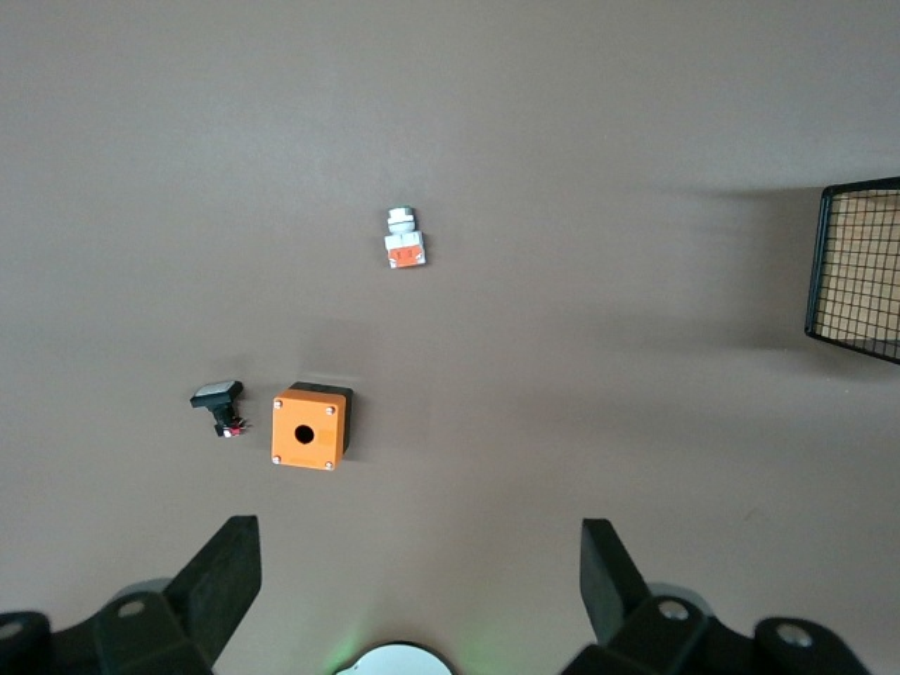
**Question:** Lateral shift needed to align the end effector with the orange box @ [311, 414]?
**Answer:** 0.145 m left

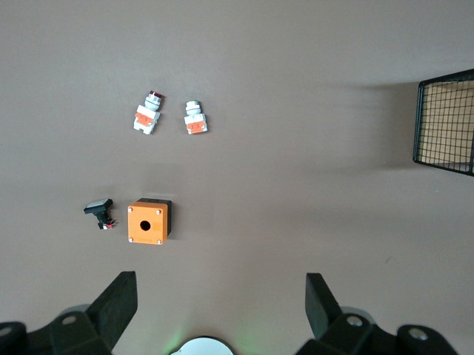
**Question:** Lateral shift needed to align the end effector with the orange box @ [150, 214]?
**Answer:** 0.167 m left

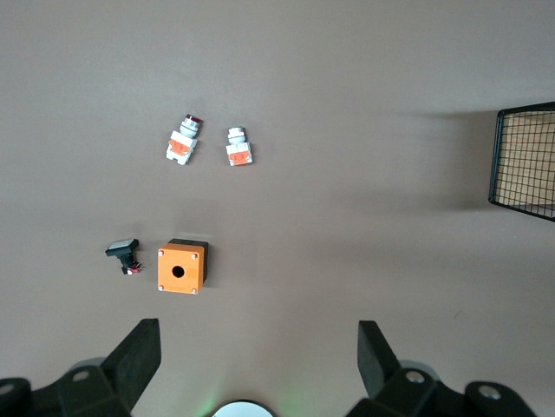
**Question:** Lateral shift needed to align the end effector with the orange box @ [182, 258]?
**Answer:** 0.157 m left

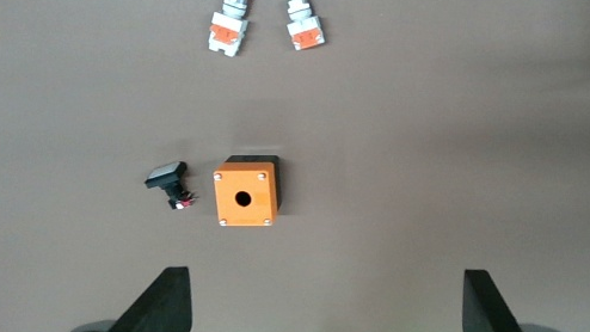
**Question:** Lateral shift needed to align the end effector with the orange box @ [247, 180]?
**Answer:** 0.130 m left

